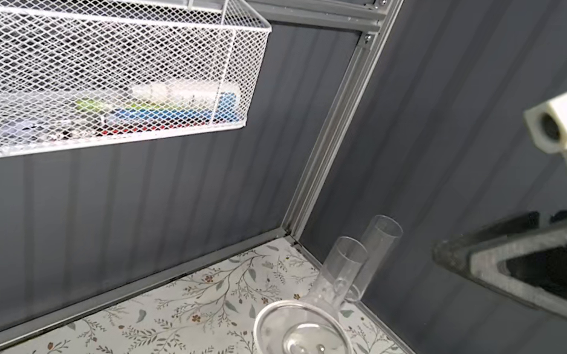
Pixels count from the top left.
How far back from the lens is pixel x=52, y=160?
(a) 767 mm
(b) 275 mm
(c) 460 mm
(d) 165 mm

c

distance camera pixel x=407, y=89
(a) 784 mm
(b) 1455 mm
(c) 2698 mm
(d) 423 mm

a

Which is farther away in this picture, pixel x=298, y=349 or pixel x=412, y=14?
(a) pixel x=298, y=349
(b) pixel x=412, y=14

b

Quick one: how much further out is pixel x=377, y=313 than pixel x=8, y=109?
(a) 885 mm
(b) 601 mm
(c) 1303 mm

b

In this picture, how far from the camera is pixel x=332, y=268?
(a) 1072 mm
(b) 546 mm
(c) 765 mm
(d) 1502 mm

b

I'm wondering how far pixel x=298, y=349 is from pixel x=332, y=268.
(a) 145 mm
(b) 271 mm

b

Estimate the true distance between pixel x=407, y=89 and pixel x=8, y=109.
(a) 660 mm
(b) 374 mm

a

